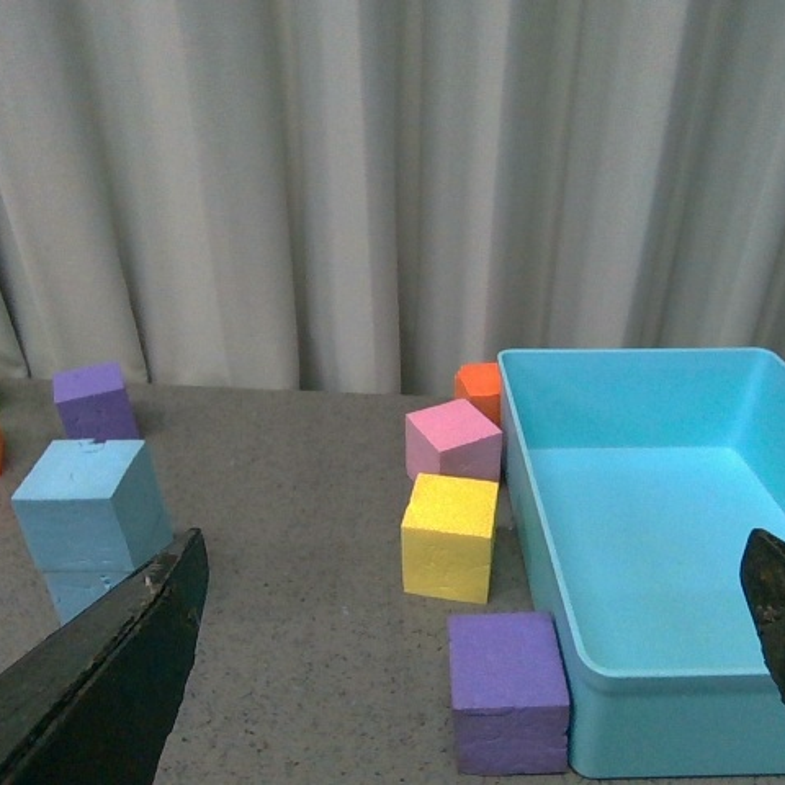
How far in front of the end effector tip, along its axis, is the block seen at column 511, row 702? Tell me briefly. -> 12.8 cm ahead.
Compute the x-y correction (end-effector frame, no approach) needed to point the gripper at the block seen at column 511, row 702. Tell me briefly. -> 4.3 cm right and 22.2 cm down should do it.
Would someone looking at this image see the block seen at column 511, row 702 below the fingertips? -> Yes.
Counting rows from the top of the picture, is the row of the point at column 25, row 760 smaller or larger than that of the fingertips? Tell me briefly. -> The row number is larger for the point at column 25, row 760.
